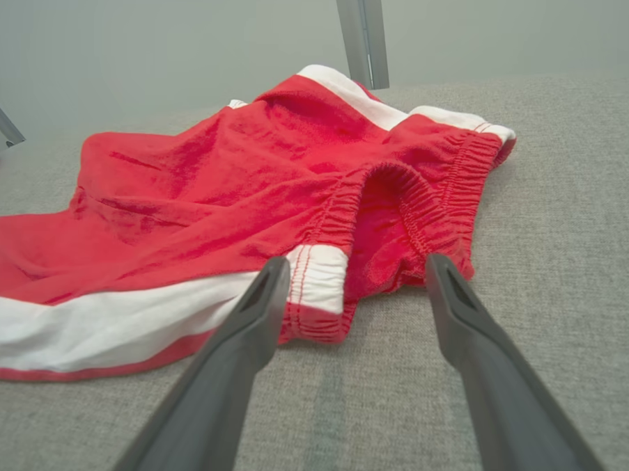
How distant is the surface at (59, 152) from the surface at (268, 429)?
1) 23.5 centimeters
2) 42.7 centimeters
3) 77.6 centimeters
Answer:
2) 42.7 centimeters
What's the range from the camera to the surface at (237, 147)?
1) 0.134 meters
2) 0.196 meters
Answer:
2) 0.196 meters
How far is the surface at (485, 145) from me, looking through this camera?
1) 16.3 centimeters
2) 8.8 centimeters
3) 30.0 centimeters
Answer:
1) 16.3 centimeters
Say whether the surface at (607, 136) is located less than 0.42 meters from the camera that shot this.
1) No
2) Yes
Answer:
2) Yes
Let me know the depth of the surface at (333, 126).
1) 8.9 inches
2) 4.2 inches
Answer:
1) 8.9 inches
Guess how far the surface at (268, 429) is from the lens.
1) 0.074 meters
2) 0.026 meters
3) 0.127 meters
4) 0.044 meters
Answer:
3) 0.127 meters
